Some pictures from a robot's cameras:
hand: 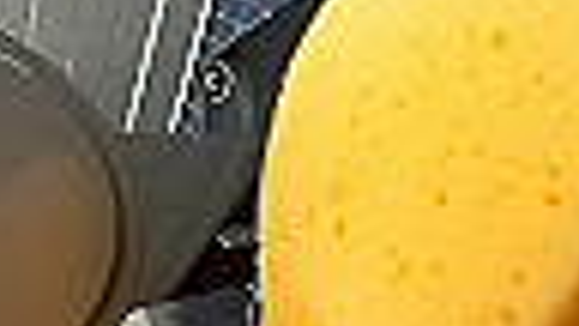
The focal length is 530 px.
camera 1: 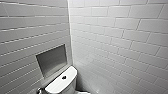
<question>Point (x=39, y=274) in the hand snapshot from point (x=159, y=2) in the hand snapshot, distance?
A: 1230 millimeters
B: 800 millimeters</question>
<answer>A</answer>
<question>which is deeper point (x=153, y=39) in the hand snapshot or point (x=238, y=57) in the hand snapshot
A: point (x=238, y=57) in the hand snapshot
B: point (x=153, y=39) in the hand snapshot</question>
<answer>B</answer>
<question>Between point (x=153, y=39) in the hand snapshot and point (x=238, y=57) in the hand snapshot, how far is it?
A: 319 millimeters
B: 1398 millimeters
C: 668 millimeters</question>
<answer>C</answer>
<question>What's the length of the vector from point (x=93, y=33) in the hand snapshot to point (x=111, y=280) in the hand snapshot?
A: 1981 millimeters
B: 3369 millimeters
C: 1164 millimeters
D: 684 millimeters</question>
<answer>C</answer>
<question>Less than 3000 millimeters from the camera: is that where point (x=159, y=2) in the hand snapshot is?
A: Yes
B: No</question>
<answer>A</answer>
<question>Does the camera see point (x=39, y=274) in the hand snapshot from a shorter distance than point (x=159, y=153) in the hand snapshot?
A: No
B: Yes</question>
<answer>B</answer>
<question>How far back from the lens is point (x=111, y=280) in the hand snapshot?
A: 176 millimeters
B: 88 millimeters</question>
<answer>A</answer>
